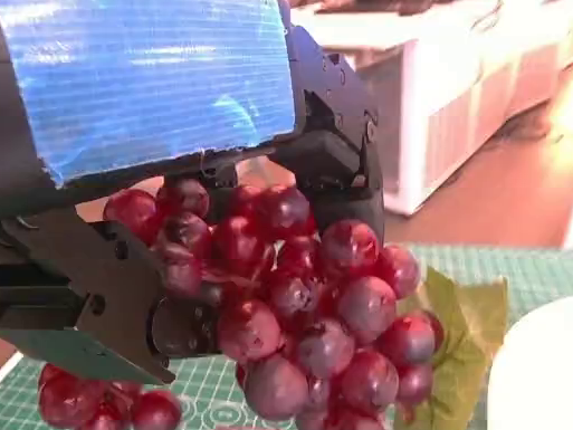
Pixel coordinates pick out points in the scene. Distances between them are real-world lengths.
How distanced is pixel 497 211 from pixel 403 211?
386 millimetres

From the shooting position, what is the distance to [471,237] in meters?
1.67

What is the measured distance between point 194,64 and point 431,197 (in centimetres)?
200.9

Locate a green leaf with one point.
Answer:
(464, 346)

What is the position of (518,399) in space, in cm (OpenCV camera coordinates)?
(10.0, 7.9, 18.2)

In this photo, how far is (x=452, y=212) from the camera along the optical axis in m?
1.83

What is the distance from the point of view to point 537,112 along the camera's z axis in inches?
108.99

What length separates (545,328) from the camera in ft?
0.69

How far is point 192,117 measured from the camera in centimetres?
6.3

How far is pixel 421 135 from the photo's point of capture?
67.12 inches

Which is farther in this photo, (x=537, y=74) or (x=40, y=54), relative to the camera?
(x=537, y=74)

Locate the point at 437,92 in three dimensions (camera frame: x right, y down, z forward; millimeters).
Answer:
(589, -479, 1706)

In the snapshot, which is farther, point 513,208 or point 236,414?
point 513,208

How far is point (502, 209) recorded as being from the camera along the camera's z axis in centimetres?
181.9

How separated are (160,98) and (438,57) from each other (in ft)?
5.82

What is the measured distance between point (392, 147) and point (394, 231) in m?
0.34

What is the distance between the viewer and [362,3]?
1699 mm

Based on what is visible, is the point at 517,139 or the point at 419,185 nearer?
the point at 419,185
